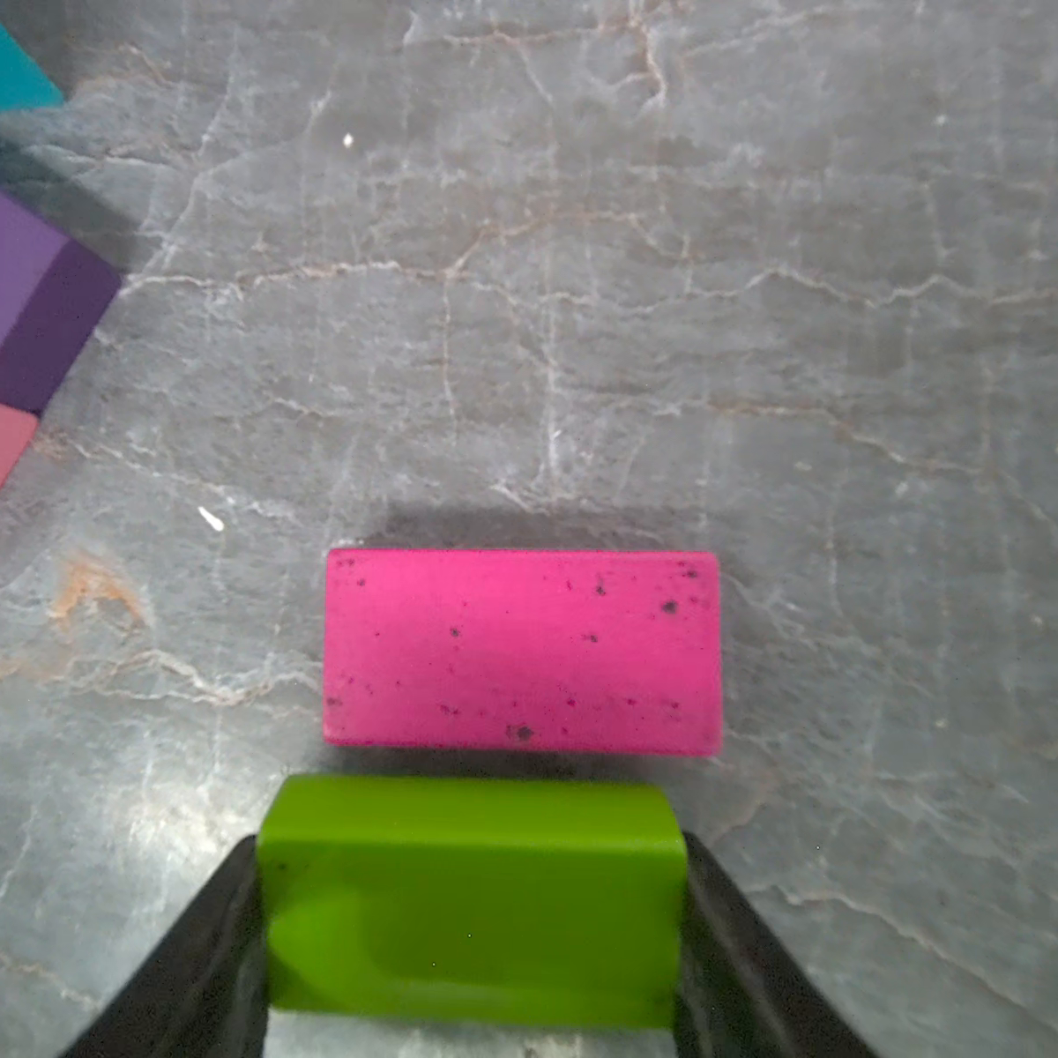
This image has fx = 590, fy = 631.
Question: What's the camera's distance to the magenta brick near (523, 653)?
Answer: That's 9.1 cm.

Question: What's the camera's distance to the green brick near (468, 897)?
Answer: That's 8.4 cm.

Question: Length of the magenta brick near (523, 653)?
Answer: Approximately 6.0 cm.

